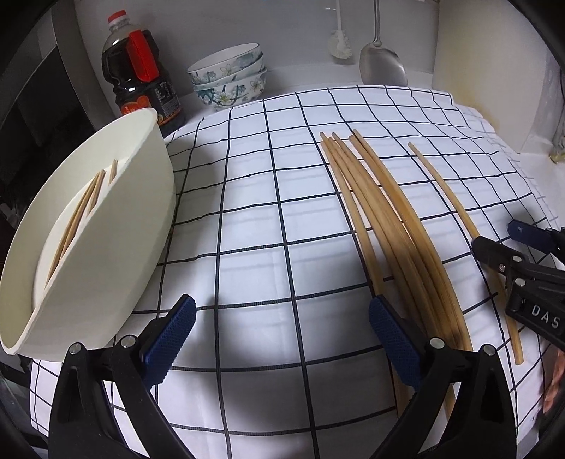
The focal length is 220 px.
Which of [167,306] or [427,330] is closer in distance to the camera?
[427,330]

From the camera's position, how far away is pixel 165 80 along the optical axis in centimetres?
23.4

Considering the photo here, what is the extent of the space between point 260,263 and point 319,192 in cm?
7.5

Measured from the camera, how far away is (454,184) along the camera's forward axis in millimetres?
158

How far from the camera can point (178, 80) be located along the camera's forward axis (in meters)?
0.29

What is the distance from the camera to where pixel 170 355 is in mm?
74

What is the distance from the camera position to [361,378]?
9.1cm

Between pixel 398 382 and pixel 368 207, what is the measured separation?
0.395ft

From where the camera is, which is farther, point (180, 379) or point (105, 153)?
point (105, 153)

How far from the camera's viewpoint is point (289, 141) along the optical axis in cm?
21.7

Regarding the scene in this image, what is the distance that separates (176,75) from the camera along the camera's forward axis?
28.6 centimetres

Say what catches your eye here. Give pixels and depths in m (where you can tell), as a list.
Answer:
- metal spatula (383, 67): 0.244 m
- cream wall panel (494, 71)
- brush (341, 46)
- single chopstick (462, 213): 0.138 m
- checked cloth (254, 212): 0.165 m
- cream utensil holder (88, 230)

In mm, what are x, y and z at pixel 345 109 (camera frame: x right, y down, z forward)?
(82, -166, 241)

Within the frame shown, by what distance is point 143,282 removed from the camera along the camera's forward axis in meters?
0.12

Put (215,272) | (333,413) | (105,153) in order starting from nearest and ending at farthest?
(333,413)
(215,272)
(105,153)

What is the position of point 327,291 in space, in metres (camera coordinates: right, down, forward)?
(0.026, 0.032, 0.124)

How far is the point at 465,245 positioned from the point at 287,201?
14.8 cm

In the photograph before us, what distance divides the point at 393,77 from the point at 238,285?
385 mm
